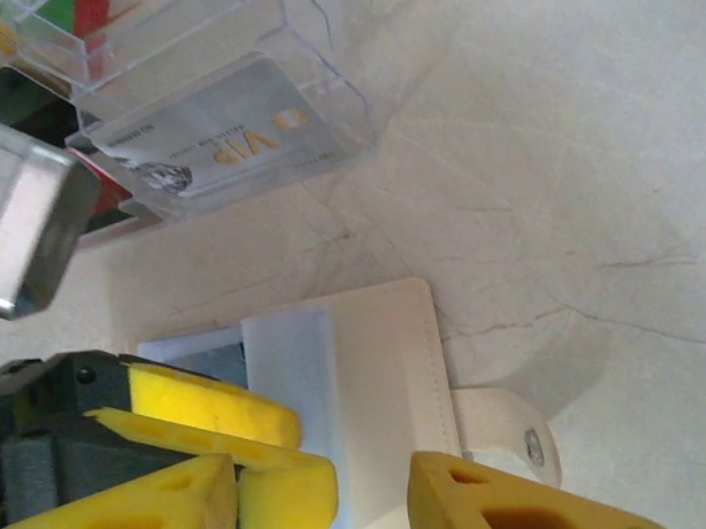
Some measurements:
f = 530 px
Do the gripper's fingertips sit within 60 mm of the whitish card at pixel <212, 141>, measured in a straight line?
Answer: No.
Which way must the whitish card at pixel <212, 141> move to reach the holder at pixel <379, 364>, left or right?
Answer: right
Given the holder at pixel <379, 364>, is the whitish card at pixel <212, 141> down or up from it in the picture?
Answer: up
